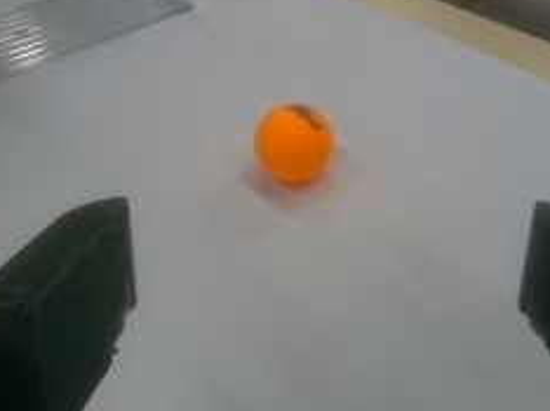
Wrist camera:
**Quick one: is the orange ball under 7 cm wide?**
Yep.

